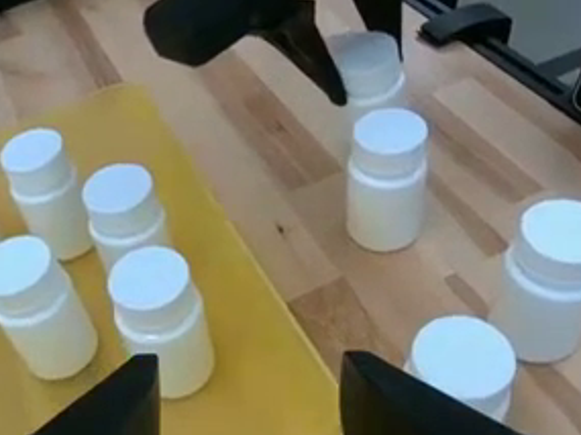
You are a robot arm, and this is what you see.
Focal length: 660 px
(1) Would the white bottle at (39, 313) be in the half of this photo touching the neighbouring image if the neighbour went on the left?
a: yes b: no
Solution: a
(2) Someone directly behind the camera, looking where it looks, wants to face the white bottle at (39, 313). Should they turn right or left?
a: right b: left
Solution: b
